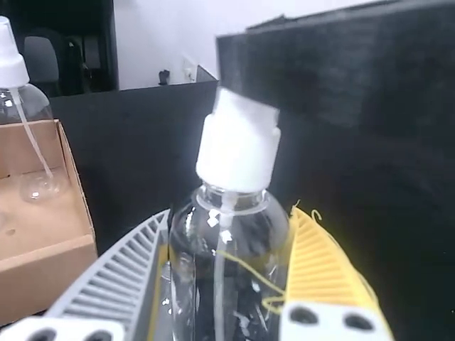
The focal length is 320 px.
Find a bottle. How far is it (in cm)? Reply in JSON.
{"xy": [231, 225], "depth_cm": 10.4}
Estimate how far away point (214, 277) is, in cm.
10.5
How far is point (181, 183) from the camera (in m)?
0.337
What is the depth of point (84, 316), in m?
0.079
